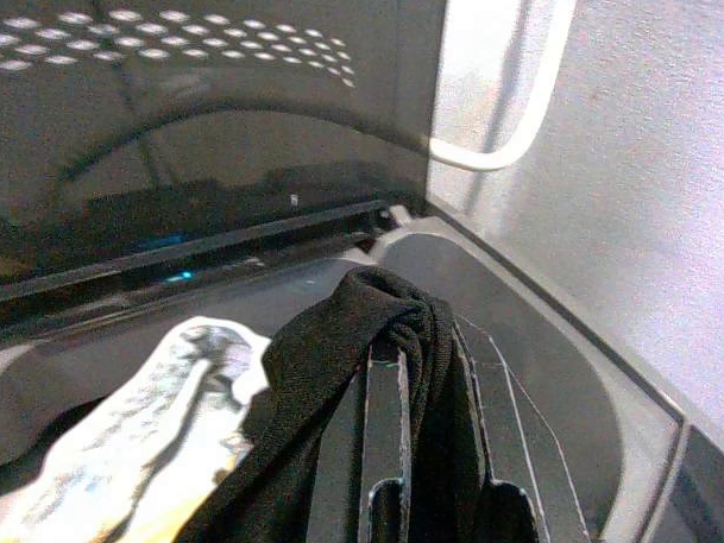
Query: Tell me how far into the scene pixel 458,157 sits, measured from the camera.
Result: 17.6 inches
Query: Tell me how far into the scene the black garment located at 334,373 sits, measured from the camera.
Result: 3.4 inches
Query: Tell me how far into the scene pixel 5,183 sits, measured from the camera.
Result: 9.9 inches
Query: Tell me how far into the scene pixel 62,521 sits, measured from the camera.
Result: 9.8 inches
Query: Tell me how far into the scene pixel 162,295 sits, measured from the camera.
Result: 13.0 inches
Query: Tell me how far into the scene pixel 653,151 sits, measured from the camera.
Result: 23.3 inches
